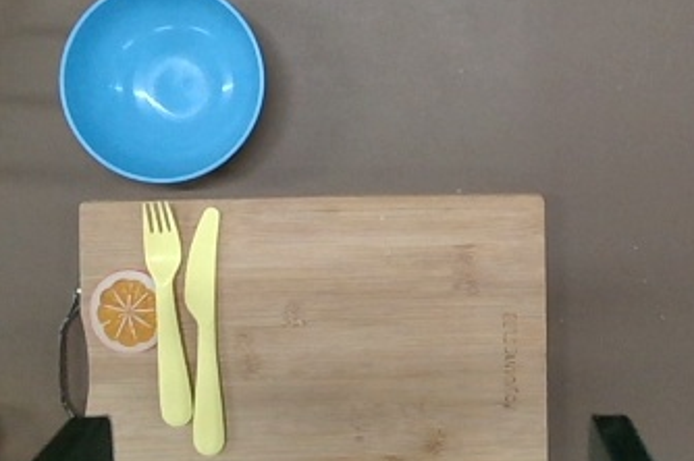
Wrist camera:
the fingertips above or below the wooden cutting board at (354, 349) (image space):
Below.
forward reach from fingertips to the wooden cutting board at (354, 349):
0.395 m.
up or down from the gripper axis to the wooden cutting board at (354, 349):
Down.
